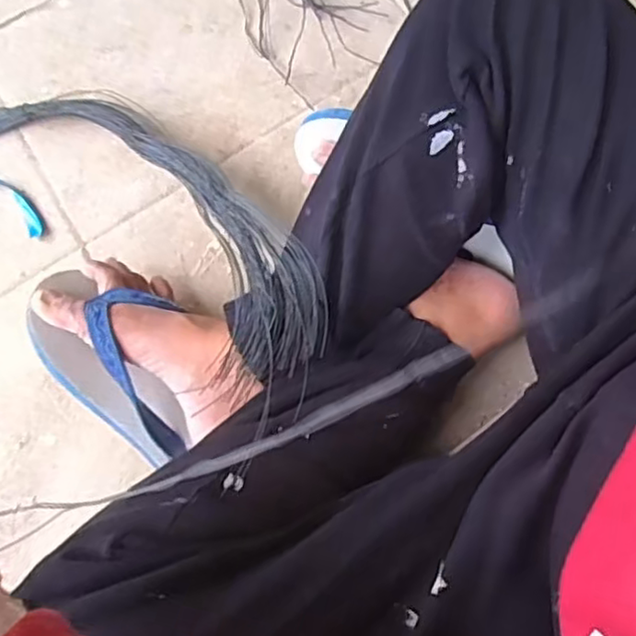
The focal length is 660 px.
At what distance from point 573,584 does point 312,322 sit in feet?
0.789

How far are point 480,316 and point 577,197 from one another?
0.135m

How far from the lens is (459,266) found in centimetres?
51.4

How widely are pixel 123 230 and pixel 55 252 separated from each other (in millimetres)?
63

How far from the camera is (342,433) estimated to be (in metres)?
0.453

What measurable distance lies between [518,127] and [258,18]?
0.379m

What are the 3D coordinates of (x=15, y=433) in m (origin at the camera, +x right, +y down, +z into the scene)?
(-0.250, 0.093, 0.614)

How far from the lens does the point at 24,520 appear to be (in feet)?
1.944

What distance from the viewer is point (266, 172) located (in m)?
0.630

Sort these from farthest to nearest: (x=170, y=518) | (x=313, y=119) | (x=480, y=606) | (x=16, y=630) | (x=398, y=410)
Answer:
(x=313, y=119) > (x=398, y=410) > (x=170, y=518) > (x=480, y=606) > (x=16, y=630)

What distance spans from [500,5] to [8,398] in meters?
0.515

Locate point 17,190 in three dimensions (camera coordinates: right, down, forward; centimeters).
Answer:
(-28.2, -12.6, 66.8)

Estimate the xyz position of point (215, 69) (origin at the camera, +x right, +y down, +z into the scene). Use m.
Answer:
(-0.102, -0.257, 0.671)

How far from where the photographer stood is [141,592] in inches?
15.27

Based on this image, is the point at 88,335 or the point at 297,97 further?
the point at 297,97

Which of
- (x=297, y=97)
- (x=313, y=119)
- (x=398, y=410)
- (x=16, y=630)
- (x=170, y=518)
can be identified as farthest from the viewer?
(x=297, y=97)

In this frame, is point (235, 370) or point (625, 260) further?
point (235, 370)

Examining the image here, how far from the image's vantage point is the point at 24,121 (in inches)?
26.69

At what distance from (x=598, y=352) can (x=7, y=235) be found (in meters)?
0.545

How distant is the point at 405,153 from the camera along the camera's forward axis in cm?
42.9

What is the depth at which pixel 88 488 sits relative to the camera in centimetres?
59.0

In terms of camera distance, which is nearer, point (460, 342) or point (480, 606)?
point (480, 606)

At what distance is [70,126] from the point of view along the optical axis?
2.219 ft
